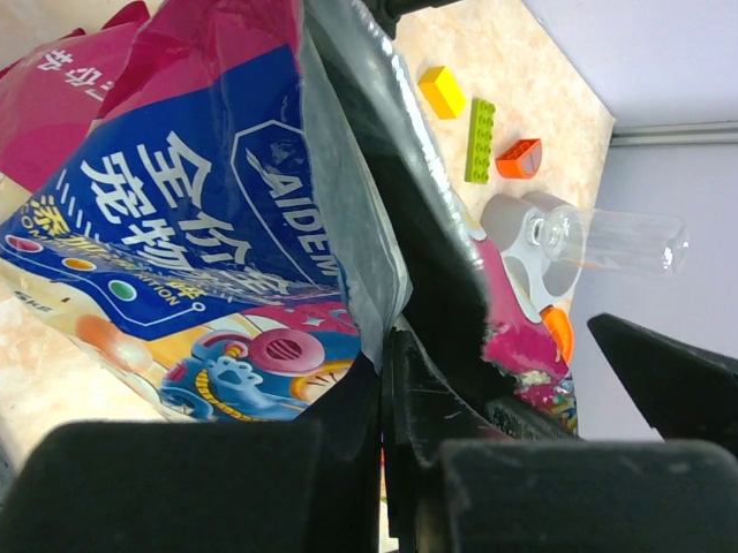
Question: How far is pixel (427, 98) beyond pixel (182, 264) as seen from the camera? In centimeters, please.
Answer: The distance from the camera to pixel (427, 98) exceeds that to pixel (182, 264) by 34.9 cm.

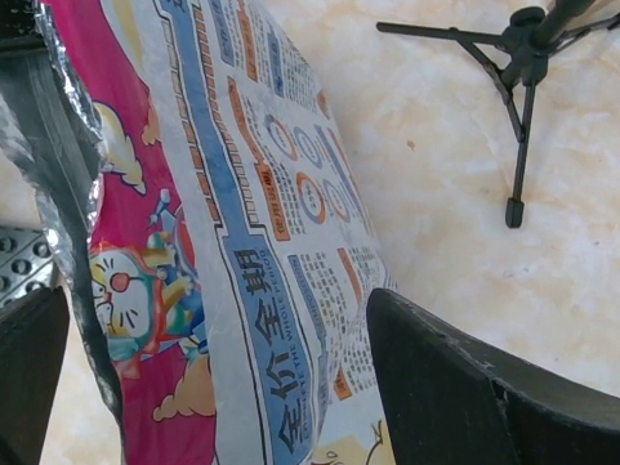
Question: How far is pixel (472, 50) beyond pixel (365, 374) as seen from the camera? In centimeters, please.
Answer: The distance from the camera to pixel (472, 50) exceeds that to pixel (365, 374) by 17.7 cm.

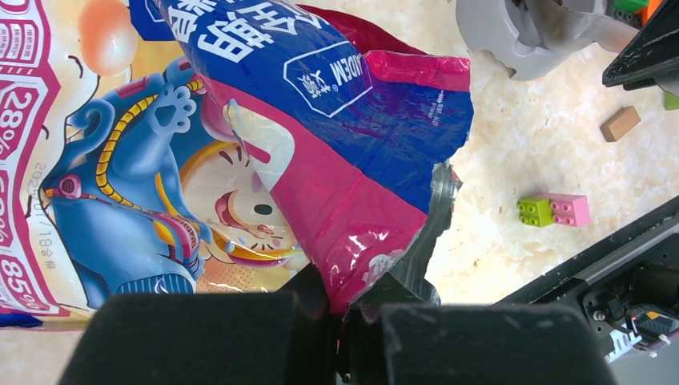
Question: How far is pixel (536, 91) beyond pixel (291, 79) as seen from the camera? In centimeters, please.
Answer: The distance from the camera to pixel (536, 91) exceeds that to pixel (291, 79) by 33.0 cm.

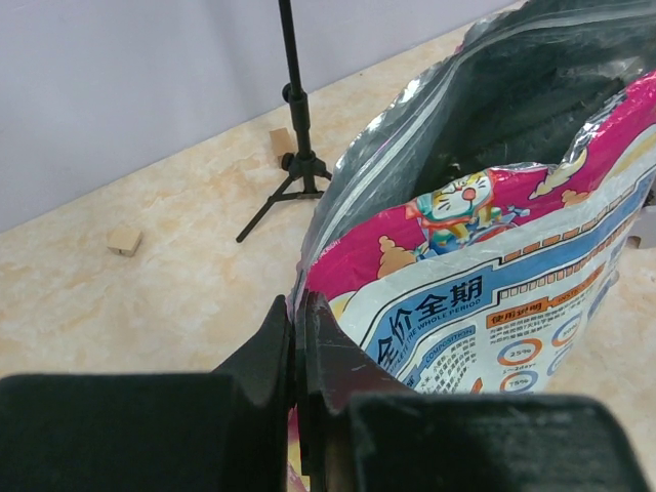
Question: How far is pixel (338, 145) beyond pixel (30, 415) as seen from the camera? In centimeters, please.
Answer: The distance from the camera to pixel (338, 145) exceeds that to pixel (30, 415) by 58.4 cm.

